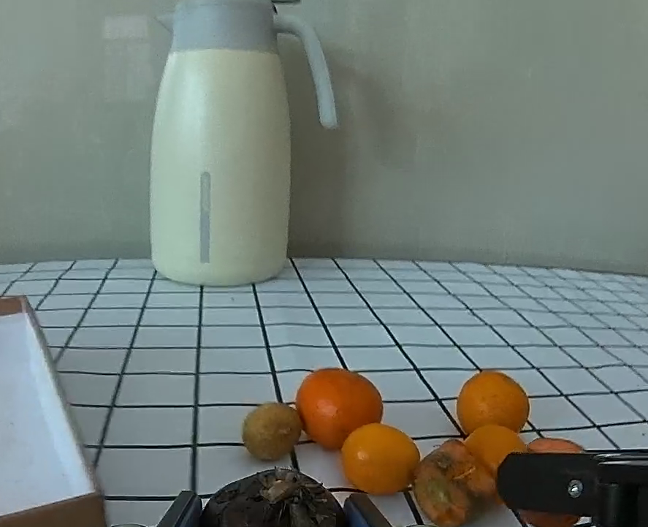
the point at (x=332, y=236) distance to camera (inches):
25.2
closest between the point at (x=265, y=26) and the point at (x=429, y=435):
point at (x=429, y=435)
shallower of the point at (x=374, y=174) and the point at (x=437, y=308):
point at (x=437, y=308)
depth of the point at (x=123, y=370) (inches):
12.6
